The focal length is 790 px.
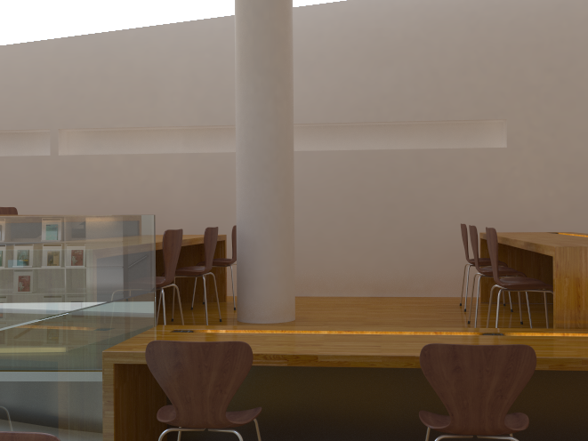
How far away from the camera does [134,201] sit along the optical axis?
7.69 metres

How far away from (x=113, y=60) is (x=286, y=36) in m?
2.66

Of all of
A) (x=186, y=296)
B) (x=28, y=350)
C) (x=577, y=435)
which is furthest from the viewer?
(x=186, y=296)

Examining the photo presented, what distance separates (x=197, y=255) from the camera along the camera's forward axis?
7.08m

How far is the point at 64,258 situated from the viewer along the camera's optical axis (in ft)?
12.8

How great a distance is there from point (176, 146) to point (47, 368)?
517 centimetres

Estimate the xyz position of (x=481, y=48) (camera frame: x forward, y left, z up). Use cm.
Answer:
(727, -173, 159)

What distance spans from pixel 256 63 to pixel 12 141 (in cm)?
360

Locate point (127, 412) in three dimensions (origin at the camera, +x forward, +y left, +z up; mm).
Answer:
(3280, 691, -797)

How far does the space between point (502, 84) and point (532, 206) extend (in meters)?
1.16

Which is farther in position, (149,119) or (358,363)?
(149,119)

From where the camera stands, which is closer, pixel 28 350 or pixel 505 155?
pixel 28 350

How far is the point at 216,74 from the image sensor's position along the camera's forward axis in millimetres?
7585

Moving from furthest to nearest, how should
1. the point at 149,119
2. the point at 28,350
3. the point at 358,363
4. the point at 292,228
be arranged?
the point at 149,119, the point at 292,228, the point at 358,363, the point at 28,350

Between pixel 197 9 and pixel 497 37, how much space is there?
289 cm

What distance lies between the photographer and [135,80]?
7.68 m

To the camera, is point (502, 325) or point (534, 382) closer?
point (534, 382)

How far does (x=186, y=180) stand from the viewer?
7.63 meters

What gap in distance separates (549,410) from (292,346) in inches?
51.3

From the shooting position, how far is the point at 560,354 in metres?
2.97

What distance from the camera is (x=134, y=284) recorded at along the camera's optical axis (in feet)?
12.8

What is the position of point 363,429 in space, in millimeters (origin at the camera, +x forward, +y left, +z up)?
(3728, -328, -991)

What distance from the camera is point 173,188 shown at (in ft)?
25.1
